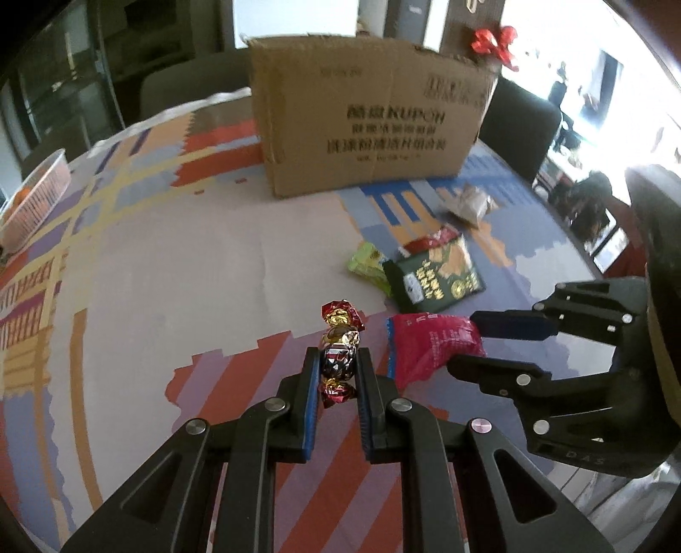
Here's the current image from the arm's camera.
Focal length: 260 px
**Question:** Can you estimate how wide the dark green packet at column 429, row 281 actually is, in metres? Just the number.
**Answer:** 0.045

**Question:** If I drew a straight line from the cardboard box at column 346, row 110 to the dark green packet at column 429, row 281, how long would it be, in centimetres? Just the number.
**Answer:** 15.3

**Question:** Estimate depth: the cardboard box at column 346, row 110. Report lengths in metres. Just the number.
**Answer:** 0.178

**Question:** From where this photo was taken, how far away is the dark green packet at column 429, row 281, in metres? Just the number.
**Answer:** 0.183

